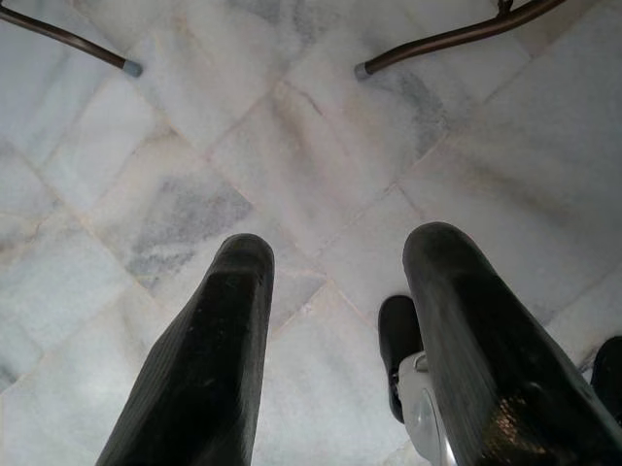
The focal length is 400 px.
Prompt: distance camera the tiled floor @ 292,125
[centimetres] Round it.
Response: 70 cm

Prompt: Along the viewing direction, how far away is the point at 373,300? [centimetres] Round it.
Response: 65 cm

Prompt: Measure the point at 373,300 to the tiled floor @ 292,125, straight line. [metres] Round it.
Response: 0.33 m

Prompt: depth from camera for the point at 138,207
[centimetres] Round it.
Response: 73 cm

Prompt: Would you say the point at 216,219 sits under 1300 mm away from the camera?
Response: yes

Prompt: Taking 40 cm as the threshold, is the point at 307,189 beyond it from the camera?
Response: yes

